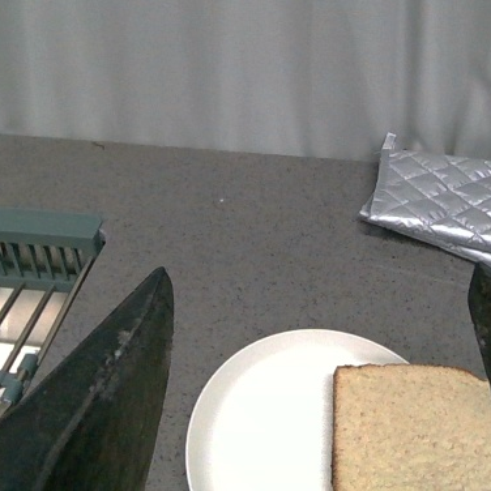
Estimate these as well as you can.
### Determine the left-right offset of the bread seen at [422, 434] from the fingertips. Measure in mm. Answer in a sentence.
To line the gripper up with the bread seen at [422, 434], it needs to move 93 mm right.

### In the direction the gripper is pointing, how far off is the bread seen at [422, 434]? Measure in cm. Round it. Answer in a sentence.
Along the tool axis, the bread seen at [422, 434] sits beyond the tool tip by 13 cm.

